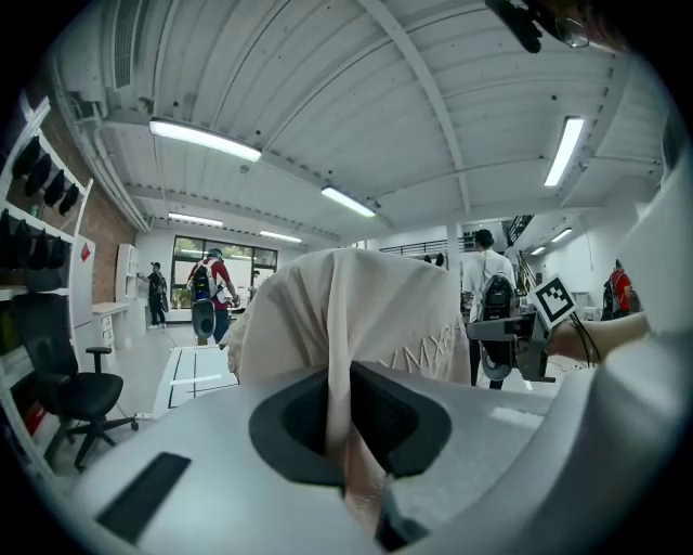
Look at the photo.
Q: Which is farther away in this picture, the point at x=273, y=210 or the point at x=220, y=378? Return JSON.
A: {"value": "point at x=273, y=210"}
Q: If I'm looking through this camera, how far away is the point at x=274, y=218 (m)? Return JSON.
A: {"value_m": 3.78}
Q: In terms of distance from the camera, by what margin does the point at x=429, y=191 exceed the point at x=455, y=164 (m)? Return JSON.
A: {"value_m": 1.00}
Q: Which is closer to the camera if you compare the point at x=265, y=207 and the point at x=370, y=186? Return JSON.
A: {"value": "point at x=370, y=186"}
